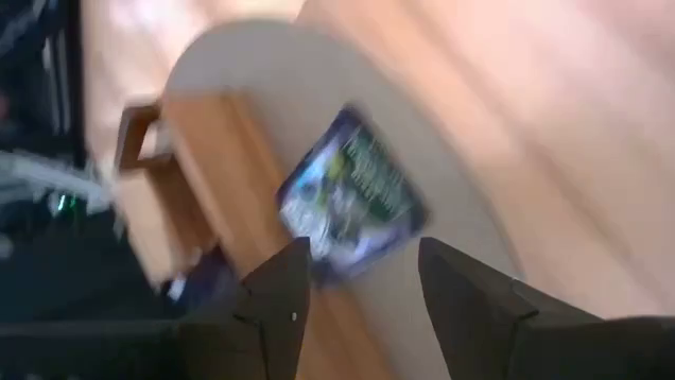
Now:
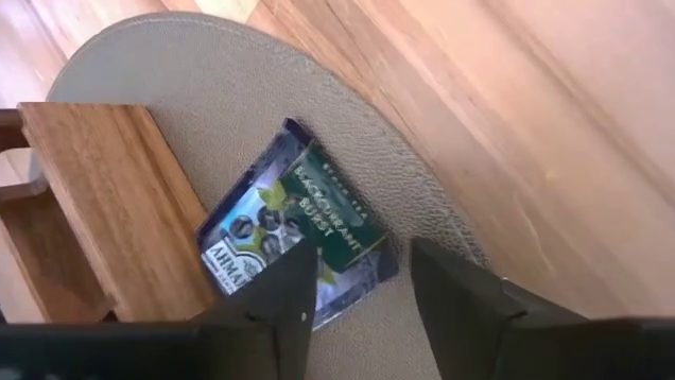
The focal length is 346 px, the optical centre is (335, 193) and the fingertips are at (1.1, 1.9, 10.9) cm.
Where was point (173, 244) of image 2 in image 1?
[258, 199]
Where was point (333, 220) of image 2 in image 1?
[375, 189]
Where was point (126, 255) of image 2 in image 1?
[227, 205]
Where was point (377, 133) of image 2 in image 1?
[412, 118]
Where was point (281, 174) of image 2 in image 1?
[339, 150]
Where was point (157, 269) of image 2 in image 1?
[247, 215]
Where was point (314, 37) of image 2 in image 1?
[358, 38]
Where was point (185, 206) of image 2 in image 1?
[267, 170]
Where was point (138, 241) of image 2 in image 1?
[236, 195]
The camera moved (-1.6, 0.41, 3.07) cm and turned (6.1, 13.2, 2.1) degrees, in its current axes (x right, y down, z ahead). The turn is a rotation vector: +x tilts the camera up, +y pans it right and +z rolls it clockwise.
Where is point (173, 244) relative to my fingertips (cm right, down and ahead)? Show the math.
In image 1: (258, 199)
Lens distortion: small
Without the rotation = (258, 199) rotated by (-6.1, -13.2, -2.1) degrees = (168, 243)
Parallax in x = 168 − 173 = -5 px, too small to triangulate
Estimated depth ≈ 14.2 cm
Right of the camera = (x − centre x) × depth ÷ focal length = (173 − 335) × 14.2 ÷ 346 = -6.6 cm
Down from the camera = (y − centre y) × depth ÷ focal length = (244 − 193) × 14.2 ÷ 346 = 2.1 cm
Offset = (right, down, depth) − fingertips = (-6.6, 2.1, 14.2) − (1.1, 1.9, 10.9) = (-7.7, 0.2, 3.3) cm
If I closed now, would that point be between the fingertips? no
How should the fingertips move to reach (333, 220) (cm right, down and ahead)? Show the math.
In image 1: (375, 189)
Lens distortion: small
Without the rotation = (375, 189) rotated by (-6.1, -13.2, -2.1) degrees = (295, 226)
Parallax in x = 295 − 333 = -38 px
Pixels from centre = 295 − 335 = -40 px
Depth = (focal length × move right − pixels from centre × move ahead) ÷ parallax = (346 × (-1.6) − (-40) × 3.07) ÷ (-38) = (-553.6 − (-122.8)) ÷ (-38) = -430.8 ÷ (-38) = 11.3 cm
Right of the camera = (x − centre x) × depth ÷ focal length = (333 − 335) × 11.3 ÷ 346 = -0.1 cm
Down from the camera = (y − centre y) × depth ÷ focal length = (220 − 193) × 11.3 ÷ 346 = 0.9 cm
Offset = (right, down, depth) − fingertips = (-0.1, 0.9, 11.3) − (1.1, 1.9, 10.9) = (-1.2, -1.0, 0.4) cm
If I closed now, would that point be between the fingertips? maybe
